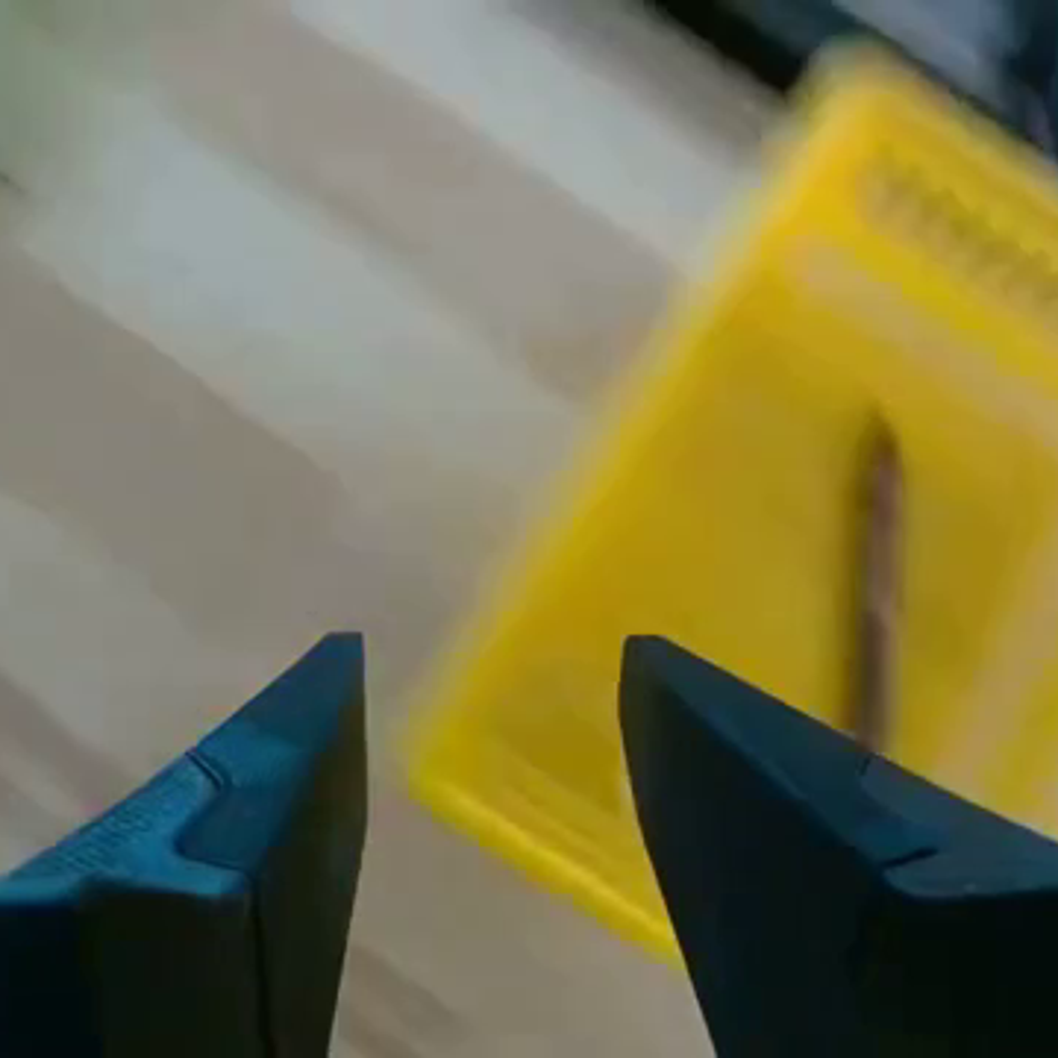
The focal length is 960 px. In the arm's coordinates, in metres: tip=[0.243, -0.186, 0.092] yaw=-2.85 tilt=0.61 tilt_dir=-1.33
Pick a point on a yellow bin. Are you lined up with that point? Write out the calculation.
Yellow bin: at (903, 589)
Where the gripper would land if it went straight down: (488, 709)
Offset right in the picture ≈ 0.098 m
Offset up in the picture ≈ 0.029 m
Picture right, in the arm's axes = (cos(yaw), sin(yaw)) = (cos(-2.85), sin(-2.85)) = (-0.958, -0.287)
Picture up, in the arm's axes = (-sin(yaw), cos(yaw)) = (0.287, -0.958)
Move = offset right × picture right + offset up × picture up = 0.098 × (-0.958, -0.287) + 0.029 × (0.287, -0.958) = (-0.086, -0.056) m
Goal = tip + move = (0.243, -0.186) + (-0.086, -0.056) = (0.157, -0.242) m
Length of the move = √((-0.086)² + (-0.056)²) = 0.103 m
Lined up (within 0.02 m)? 0.103 ≥ 0.02, so no
